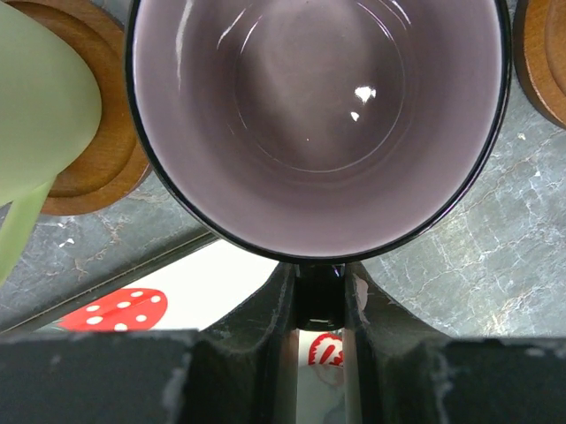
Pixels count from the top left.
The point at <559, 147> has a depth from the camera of 193mm.
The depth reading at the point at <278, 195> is 125mm.
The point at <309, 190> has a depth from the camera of 131mm.
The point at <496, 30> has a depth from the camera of 83mm.
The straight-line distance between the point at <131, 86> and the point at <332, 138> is 71mm.
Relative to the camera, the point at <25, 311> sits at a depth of 245mm.
